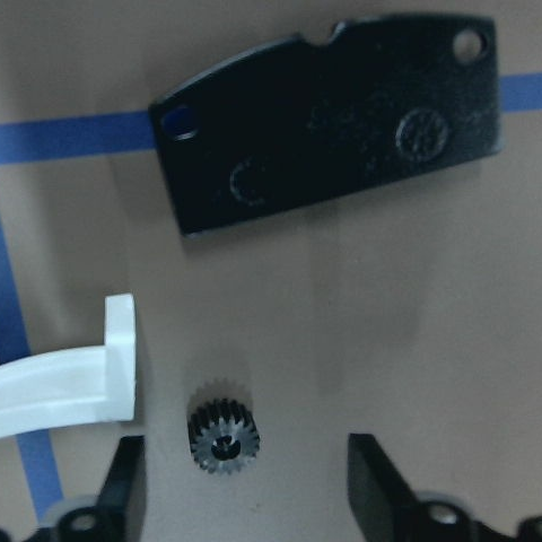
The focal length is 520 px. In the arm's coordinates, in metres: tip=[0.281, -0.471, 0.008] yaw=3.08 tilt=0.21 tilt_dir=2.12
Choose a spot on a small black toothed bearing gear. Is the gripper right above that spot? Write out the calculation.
Small black toothed bearing gear: pixel (223, 429)
Where the gripper would land: (244, 458)
Gap right in the image: about -0.007 m
Gap up in the image: about 0.011 m
Image right, in the arm's axes = (cos(yaw), sin(yaw)) = (cos(3.08), sin(3.08)) = (-0.998, 0.062)
Image up, in the arm's axes = (-sin(yaw), cos(yaw)) = (-0.062, -0.998)
Move = gap right * image right + gap up * image up = -0.007 * (-0.998, 0.062) + 0.011 * (-0.062, -0.998) = (0.006, -0.011) m
New position = tip + move = (0.281, -0.471) + (0.006, -0.011) = (0.287, -0.482) m
Distance to move = sqrt(0.006^2 + (-0.011)^2) = 0.013 m
Lined up (within 0.02 m)? 0.013 < 0.02, so yes
